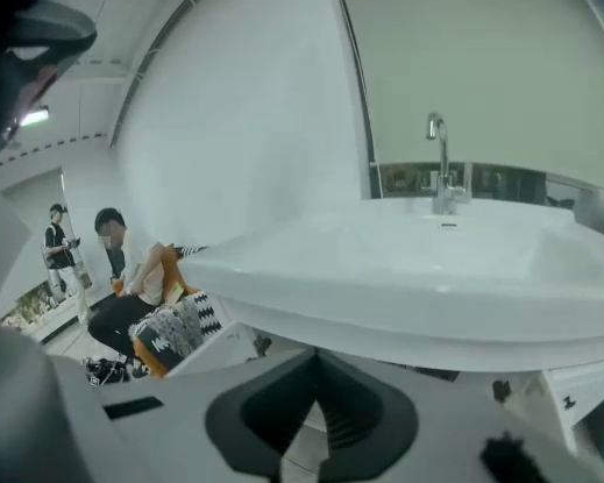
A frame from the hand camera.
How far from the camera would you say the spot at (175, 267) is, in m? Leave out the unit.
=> 1.20
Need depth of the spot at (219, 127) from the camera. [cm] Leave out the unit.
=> 79
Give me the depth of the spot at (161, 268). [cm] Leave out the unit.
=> 112
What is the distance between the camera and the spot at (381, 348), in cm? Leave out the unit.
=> 17
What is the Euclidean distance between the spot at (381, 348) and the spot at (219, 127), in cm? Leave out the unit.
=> 107
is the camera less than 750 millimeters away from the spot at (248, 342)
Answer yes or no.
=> yes
